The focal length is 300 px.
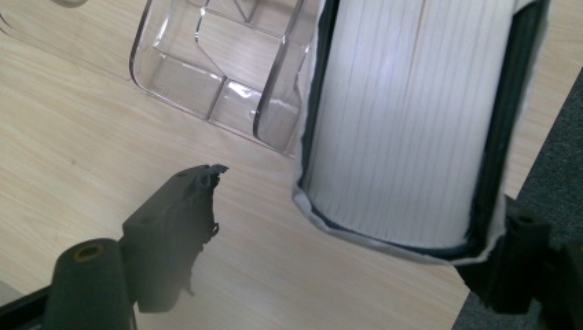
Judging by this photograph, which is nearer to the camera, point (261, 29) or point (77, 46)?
point (261, 29)

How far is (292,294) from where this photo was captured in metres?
0.275

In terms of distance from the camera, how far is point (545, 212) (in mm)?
918

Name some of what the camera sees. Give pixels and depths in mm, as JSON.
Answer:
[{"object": "rack", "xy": [205, 76], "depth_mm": 292}]

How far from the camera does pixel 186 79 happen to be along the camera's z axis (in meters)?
0.295

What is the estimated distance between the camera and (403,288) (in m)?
0.261

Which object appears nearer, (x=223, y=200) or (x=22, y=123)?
(x=223, y=200)

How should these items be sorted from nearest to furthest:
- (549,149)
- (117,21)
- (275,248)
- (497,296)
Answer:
(497,296) → (275,248) → (117,21) → (549,149)

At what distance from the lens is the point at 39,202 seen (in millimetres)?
317

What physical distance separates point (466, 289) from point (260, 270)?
181mm

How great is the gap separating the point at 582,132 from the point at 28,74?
4.324 feet

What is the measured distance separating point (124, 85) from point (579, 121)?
48.13 inches

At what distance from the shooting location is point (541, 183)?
0.921 metres

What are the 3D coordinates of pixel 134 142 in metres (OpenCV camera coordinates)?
(-0.159, -0.023, 0.302)

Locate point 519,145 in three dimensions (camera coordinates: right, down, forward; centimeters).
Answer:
(19.5, -1.7, 25.3)

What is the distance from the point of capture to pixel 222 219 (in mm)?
286

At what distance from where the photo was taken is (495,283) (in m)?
0.068

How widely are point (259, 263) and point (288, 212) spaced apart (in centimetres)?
5.5
